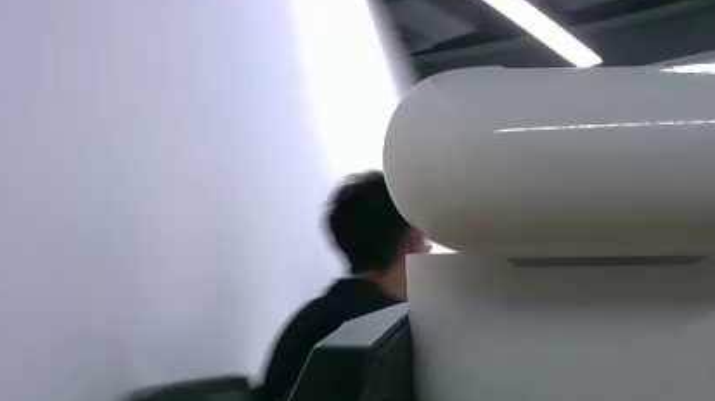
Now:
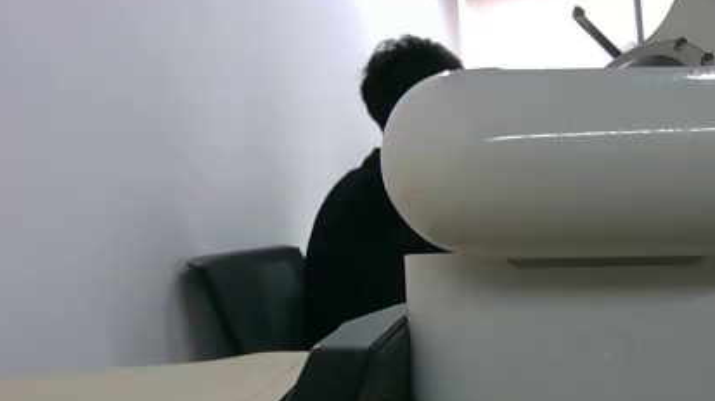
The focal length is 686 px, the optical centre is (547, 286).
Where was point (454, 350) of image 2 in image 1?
moved
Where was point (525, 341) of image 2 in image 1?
moved
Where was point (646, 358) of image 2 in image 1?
moved
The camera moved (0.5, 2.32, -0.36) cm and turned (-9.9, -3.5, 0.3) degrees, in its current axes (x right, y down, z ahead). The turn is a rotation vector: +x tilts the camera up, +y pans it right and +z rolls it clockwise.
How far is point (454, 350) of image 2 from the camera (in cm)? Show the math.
In image 1: it moved, so can't triangulate
Depth ≈ 8.8 cm
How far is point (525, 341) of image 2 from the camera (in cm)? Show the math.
In image 1: it moved, so can't triangulate
Depth ≈ 8.6 cm
